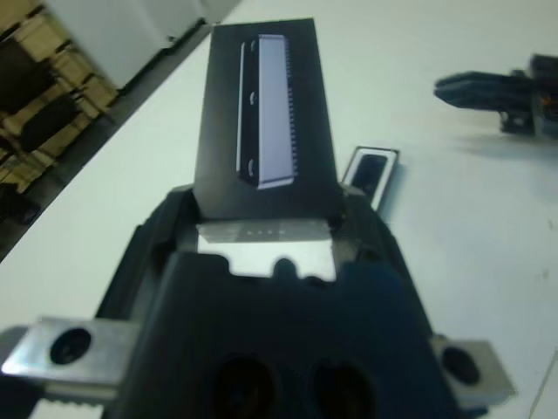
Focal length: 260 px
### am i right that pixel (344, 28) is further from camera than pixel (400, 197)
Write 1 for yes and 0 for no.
1

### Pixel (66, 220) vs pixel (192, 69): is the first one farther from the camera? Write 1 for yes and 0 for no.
0

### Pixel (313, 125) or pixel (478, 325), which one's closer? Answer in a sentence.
Of pixel (478, 325) and pixel (313, 125), the shallower in depth is pixel (313, 125).

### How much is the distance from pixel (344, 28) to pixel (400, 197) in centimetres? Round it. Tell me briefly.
The straight-line distance between pixel (344, 28) and pixel (400, 197) is 39 centimeters.

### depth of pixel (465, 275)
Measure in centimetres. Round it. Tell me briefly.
The range from the camera to pixel (465, 275) is 22 centimeters.

